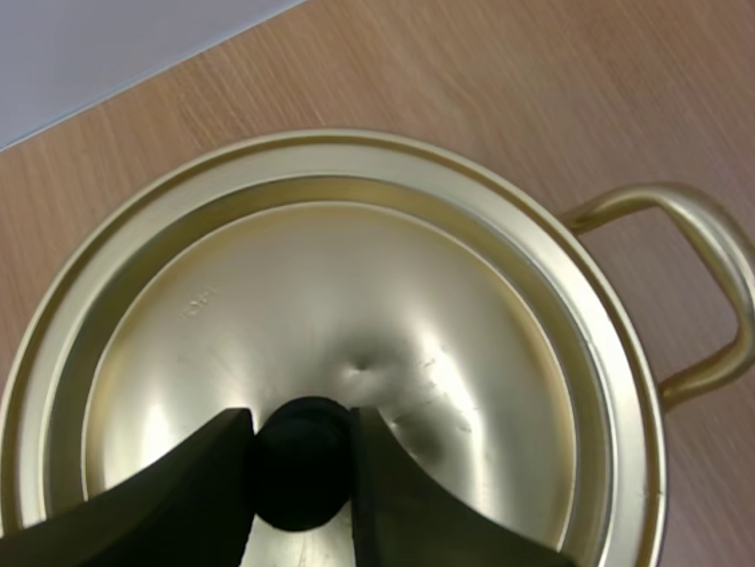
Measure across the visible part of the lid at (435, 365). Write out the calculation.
Real size ≈ 17.0 cm
Edge pixels: (38, 313), (654, 394)
Size in the image = √((654 − 38)² + (394 − 313)²) = 621 px
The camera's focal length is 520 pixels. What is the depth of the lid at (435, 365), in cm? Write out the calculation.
Distance = focal length × real size / size in the image = 520 × 17.0 / 621 = 14.2 cm
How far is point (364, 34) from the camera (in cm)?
23.4
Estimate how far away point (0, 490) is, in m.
0.14
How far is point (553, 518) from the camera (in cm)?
13.3
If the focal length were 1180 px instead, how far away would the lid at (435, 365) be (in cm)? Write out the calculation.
Distance = focal length × real size / size in the image = 1180 × 17.0 / 621 = 32.3 cm
